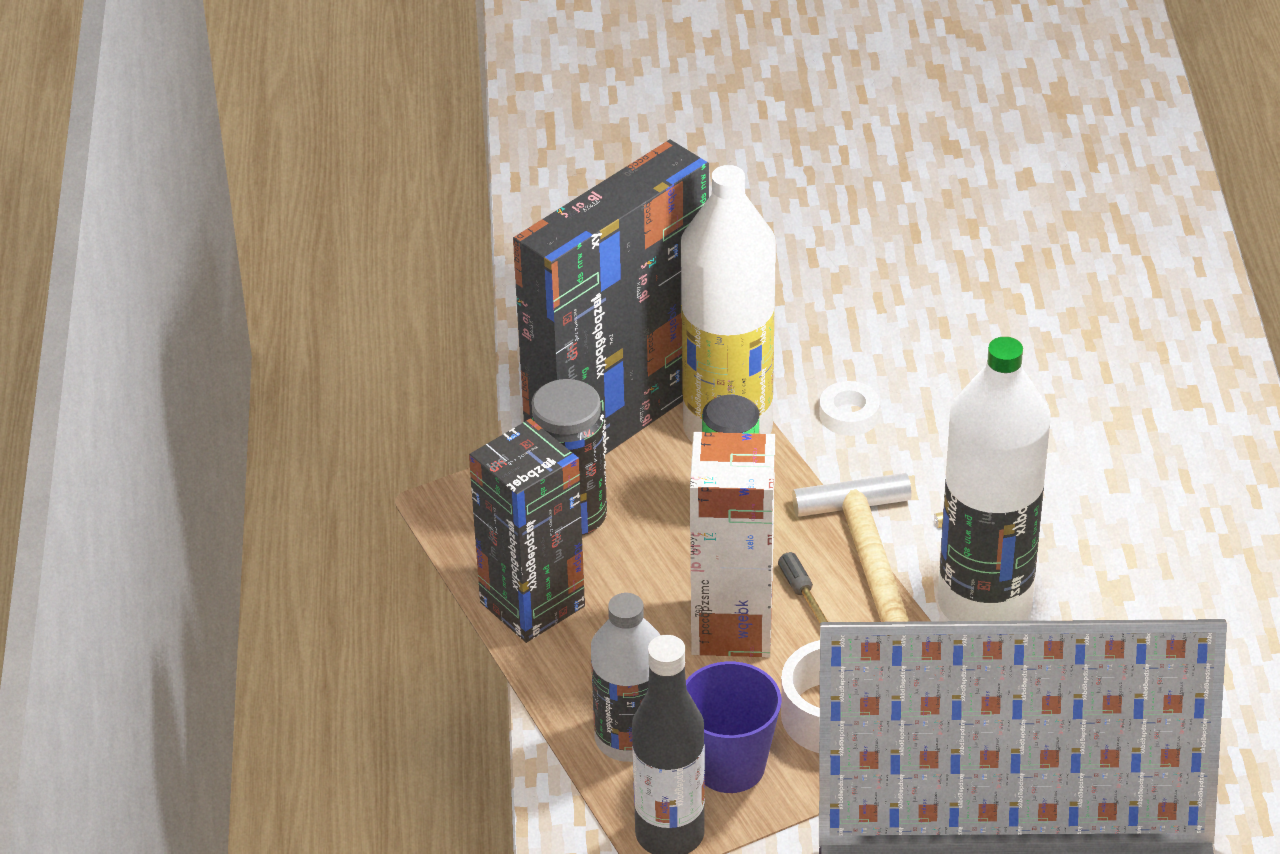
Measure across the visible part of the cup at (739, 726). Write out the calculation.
True span ≈ 11.0 cm
Endpoints: (728, 662), (751, 787)
Span in the image = sqrt((751 - 728)^2 + (787 - 662)^2) = 127 px
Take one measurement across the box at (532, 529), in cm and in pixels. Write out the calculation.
True span ≈ 9.6 cm
Endpoints: (475, 534), (581, 526)
Span in the image = sqrt((581 - 475)^2 + (534 - 526)^2) = 106 px
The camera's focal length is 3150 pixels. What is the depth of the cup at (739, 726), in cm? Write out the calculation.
Distance from the camera = focal length * true span / span in the image = 3150 * 11.0 / 127 = 272.8 cm
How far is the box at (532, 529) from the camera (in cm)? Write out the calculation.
Distance from the camera = focal length * true span / span in the image = 3150 * 9.6 / 106 = 285.3 cm
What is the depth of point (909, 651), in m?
2.622
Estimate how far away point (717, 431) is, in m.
2.891
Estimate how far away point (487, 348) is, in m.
4.119
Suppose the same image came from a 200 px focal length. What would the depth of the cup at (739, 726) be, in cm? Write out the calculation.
Distance from the camera = focal length * true span / span in the image = 200 * 11.0 / 127 = 17.3 cm
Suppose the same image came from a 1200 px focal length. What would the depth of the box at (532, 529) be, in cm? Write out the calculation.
Distance from the camera = focal length * true span / span in the image = 1200 * 9.6 / 106 = 108.7 cm
